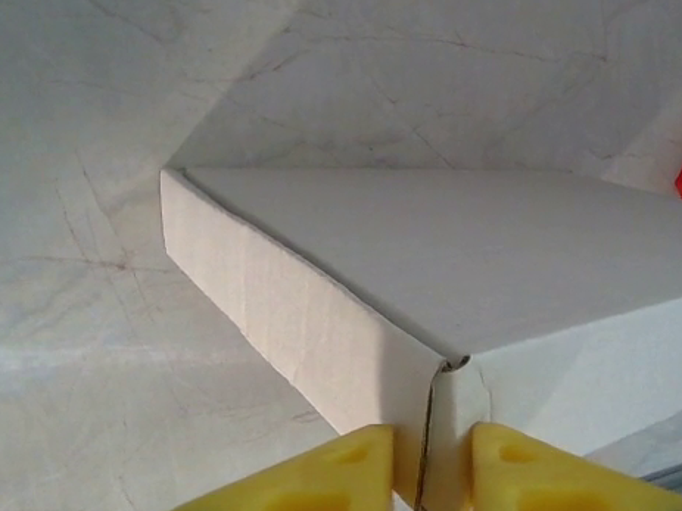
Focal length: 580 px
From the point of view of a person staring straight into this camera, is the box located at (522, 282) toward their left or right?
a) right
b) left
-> b)
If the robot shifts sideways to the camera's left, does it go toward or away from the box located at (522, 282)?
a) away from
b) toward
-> a)
